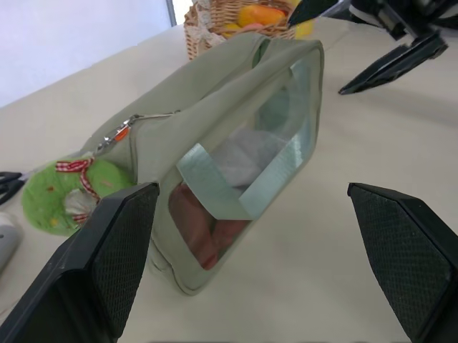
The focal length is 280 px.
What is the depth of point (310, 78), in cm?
27.6
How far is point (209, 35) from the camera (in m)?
0.403
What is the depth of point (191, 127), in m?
0.186
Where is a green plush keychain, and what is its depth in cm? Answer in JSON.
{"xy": [62, 193], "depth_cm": 17.5}
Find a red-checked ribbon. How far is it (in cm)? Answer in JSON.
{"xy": [79, 166], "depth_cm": 17.1}
